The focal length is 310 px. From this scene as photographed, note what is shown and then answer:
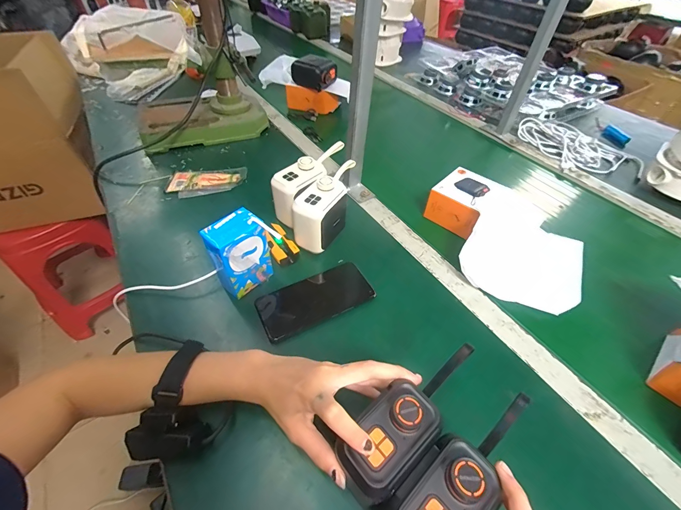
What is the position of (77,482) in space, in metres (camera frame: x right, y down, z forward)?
(-0.802, 0.695, 0.931)

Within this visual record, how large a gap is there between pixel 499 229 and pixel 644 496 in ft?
1.045

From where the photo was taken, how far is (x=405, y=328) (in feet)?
1.334

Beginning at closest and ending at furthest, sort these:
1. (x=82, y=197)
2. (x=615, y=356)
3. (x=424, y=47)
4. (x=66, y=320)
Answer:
(x=615, y=356) → (x=82, y=197) → (x=66, y=320) → (x=424, y=47)

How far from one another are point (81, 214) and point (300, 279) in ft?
3.333

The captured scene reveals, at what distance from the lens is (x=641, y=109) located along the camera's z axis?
1.351 meters

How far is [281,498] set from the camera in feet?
0.938

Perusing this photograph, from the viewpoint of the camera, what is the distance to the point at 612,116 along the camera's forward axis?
86.1 cm

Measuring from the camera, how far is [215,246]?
354 millimetres

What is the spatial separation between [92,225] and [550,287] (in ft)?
4.399

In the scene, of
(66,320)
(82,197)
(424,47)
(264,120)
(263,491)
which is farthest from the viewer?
(424,47)

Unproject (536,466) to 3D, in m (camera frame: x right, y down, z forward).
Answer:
(0.202, 0.219, 0.315)

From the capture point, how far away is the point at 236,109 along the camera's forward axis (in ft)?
2.512

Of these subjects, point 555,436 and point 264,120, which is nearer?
point 555,436

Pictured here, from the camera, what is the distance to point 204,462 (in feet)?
0.973

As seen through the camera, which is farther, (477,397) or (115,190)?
(115,190)

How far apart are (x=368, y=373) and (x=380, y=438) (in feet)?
0.172

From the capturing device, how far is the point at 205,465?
295 millimetres

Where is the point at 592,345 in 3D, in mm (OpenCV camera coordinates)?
(372, 134, 451)

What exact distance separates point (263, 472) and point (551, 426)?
31.2cm

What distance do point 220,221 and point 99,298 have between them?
1178 mm

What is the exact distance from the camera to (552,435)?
333 mm

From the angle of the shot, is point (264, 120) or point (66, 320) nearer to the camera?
point (264, 120)
